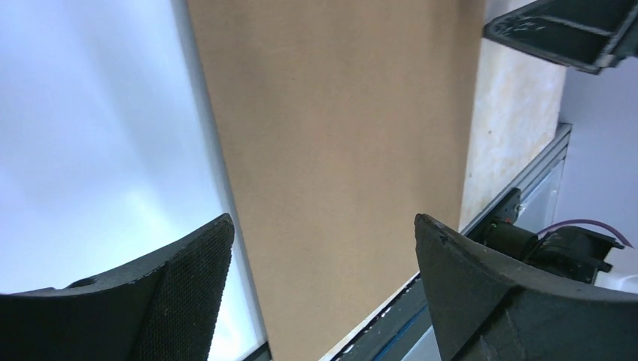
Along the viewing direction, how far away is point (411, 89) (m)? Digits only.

0.297

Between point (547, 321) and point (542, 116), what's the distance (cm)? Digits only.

57.7

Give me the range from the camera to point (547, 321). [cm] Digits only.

6.0

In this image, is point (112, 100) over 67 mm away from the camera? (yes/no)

Yes.

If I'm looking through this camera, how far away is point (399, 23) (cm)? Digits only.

26.3

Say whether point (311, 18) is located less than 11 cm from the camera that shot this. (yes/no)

No.

